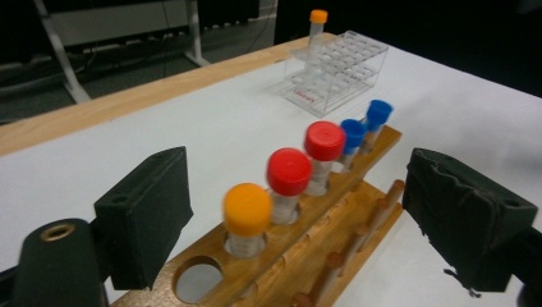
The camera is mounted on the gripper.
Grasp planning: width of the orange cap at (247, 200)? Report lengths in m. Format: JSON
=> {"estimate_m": 0.019}
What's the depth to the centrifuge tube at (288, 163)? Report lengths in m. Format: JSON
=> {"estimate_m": 0.129}
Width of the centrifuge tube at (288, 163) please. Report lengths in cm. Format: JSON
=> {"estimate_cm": 1.7}
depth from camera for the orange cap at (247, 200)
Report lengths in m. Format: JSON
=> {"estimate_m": 0.118}
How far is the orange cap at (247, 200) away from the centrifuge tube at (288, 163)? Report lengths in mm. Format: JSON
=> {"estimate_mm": 26}
